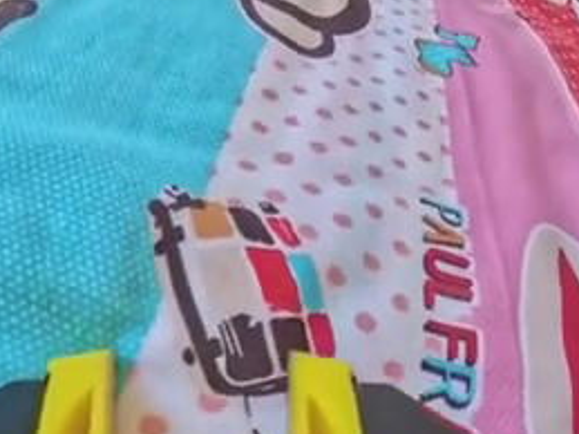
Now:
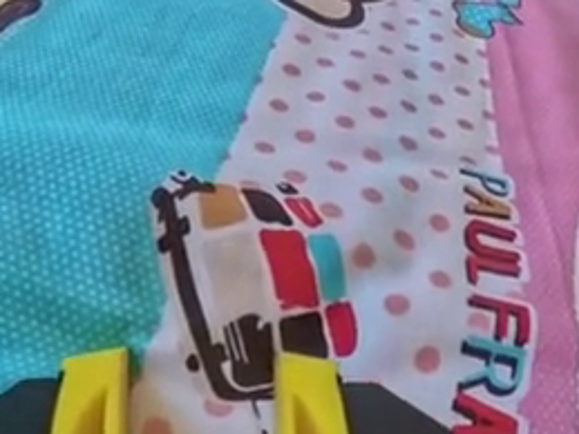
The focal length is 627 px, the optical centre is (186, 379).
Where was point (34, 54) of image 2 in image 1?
[32, 56]
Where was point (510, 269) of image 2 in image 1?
[464, 294]
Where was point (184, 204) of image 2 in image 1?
[178, 215]
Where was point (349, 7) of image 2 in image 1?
[322, 38]
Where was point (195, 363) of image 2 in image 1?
[191, 357]
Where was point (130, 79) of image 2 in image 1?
[122, 89]
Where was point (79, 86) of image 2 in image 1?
[74, 91]
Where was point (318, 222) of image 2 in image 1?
[296, 242]
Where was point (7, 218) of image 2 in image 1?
[10, 212]
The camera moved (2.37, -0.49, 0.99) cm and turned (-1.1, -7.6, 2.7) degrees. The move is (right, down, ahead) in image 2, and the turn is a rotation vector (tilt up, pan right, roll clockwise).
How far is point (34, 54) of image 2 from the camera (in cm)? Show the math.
Match in image 1: (32, 56)
Lens distortion: too large to triangulate
Depth by eye: about 24.7 cm
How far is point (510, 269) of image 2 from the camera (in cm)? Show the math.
Match in image 1: (464, 294)
Lens distortion: too large to triangulate
Depth by eye: about 22.2 cm
